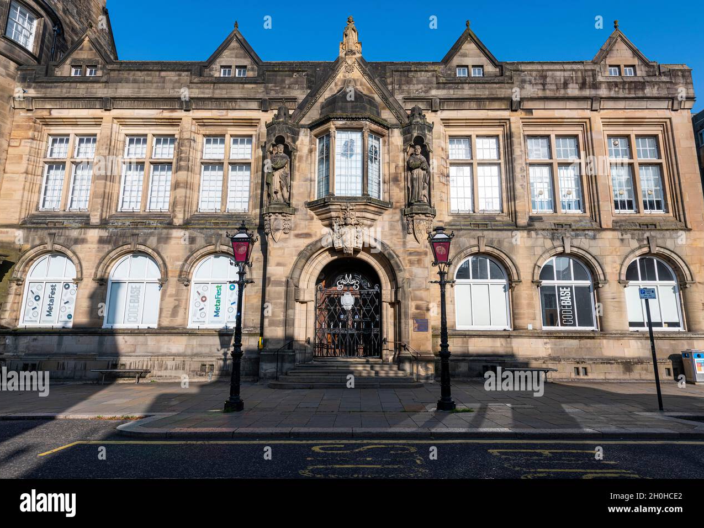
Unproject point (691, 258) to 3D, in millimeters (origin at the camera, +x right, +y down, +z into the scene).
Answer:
(14250, -244, 15519)

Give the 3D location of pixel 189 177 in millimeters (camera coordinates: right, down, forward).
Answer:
(-7324, -3897, 16591)

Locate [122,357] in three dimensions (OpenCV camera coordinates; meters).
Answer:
(-9.26, 3.75, 14.81)

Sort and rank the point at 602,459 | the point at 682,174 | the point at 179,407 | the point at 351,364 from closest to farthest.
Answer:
the point at 602,459 → the point at 179,407 → the point at 351,364 → the point at 682,174

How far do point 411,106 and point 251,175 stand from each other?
8.05 meters

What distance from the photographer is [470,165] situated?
17.2 m

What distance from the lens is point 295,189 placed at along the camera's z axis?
48.3 feet

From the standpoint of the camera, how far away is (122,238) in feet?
52.1

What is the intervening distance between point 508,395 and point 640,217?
1110 cm

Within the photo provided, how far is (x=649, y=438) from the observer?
7092mm

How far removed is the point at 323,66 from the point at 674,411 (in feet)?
60.9

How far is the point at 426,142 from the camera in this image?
14914 mm

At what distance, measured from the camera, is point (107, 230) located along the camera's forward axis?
52.3 ft

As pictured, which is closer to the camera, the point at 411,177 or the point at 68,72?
the point at 411,177

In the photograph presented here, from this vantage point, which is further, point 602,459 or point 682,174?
point 682,174

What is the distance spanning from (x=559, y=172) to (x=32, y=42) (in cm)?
2612

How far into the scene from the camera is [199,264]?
625 inches

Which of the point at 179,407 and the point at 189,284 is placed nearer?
the point at 179,407

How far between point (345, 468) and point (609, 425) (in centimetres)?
590

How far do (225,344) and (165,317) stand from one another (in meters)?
2.76

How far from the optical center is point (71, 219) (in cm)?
1631

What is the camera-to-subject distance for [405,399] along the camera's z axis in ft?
34.5

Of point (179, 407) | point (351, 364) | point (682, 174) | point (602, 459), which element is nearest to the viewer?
point (602, 459)
